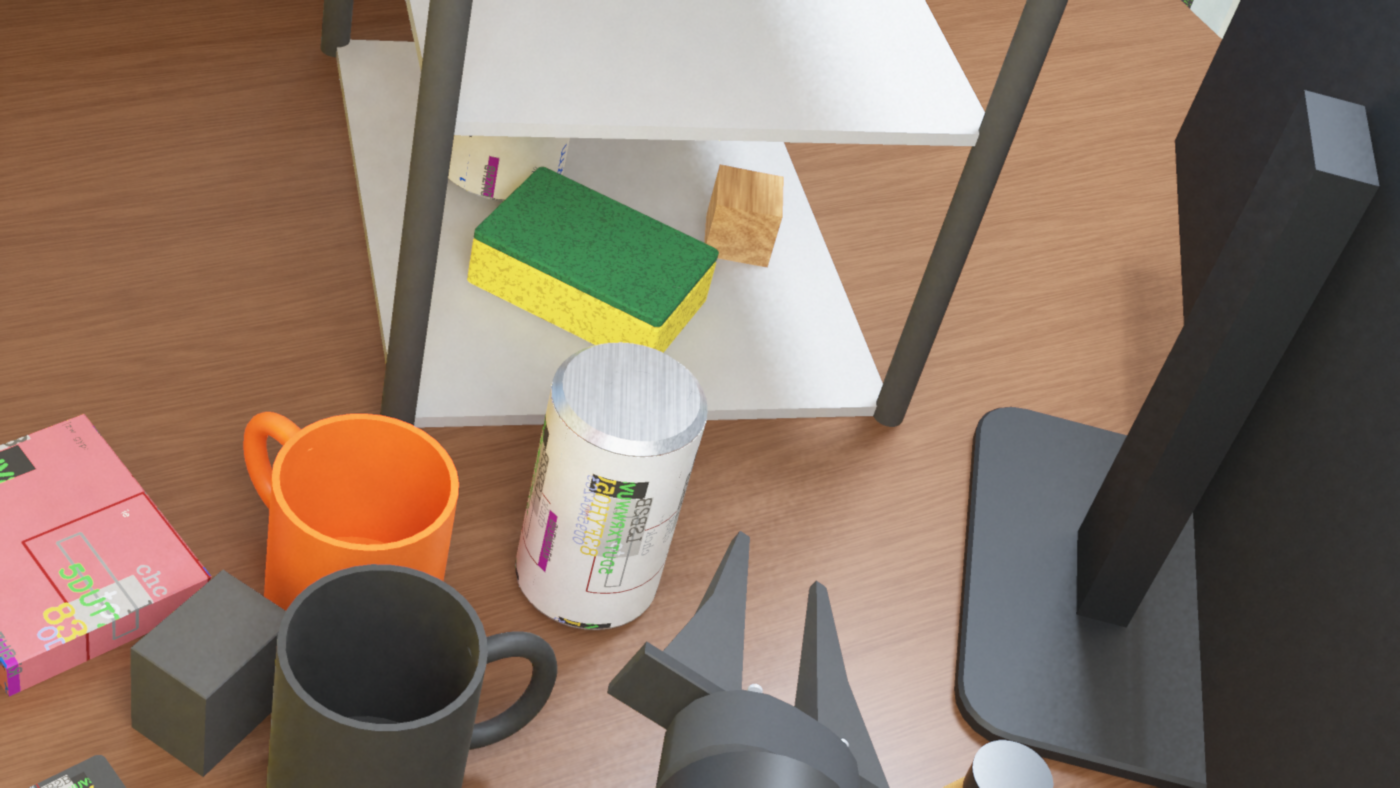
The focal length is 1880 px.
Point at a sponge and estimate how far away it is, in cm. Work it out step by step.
Pixel: (591, 263)
Edges: (488, 216), (693, 314)
Size in the image = sqrt((693 - 488)**2 + (314 - 216)**2) = 227 px
Physical size ~ 11.7 cm
Distance from the camera = focal length * physical size / size in the image = 1880 * 11.7 / 227 = 96.9 cm
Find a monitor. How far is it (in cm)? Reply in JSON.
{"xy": [1228, 450], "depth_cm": 81.5}
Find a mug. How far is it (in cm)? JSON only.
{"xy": [389, 674], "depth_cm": 76.1}
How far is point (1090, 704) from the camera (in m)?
0.856
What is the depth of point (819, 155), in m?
1.135
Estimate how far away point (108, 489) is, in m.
0.817
